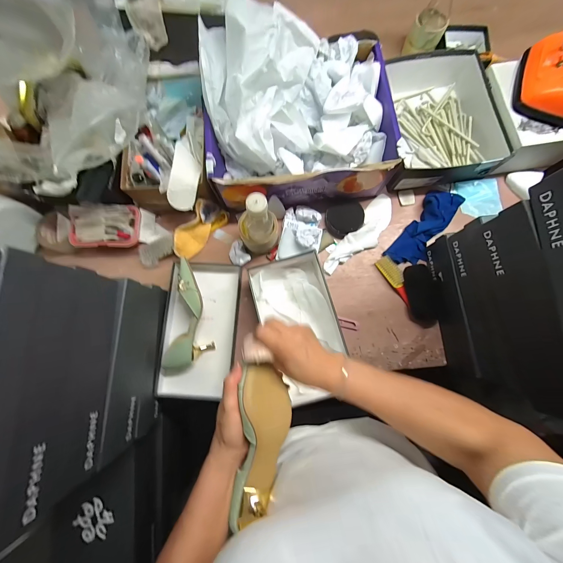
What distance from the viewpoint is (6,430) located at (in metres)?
0.249

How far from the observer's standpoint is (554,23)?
717mm

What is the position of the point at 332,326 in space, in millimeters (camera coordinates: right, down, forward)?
(107, 93, 530)

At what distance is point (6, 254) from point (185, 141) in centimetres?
48.6

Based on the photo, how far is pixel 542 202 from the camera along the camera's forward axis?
1.070 ft

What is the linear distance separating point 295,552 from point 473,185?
797 millimetres

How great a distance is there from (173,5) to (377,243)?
2.262ft

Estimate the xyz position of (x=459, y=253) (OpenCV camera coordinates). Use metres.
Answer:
(0.355, -0.057, 0.505)

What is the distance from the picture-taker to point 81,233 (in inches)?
24.40

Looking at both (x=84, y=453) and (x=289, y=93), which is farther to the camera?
(x=289, y=93)

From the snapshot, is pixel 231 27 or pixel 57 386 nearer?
pixel 57 386

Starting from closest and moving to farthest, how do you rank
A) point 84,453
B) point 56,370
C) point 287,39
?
point 56,370, point 84,453, point 287,39

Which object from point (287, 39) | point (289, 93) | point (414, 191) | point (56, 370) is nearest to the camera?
point (56, 370)

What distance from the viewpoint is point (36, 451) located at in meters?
0.281

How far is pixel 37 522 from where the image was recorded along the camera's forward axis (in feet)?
0.911

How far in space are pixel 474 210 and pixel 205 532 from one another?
817 millimetres

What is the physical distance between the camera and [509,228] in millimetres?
371

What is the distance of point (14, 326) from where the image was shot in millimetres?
263

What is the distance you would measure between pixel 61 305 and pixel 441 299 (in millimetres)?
680

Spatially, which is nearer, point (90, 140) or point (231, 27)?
point (231, 27)

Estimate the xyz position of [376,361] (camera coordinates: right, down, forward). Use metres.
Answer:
(0.217, 0.183, 0.581)

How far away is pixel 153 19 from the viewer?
0.534m

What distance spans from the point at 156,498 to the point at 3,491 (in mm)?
420
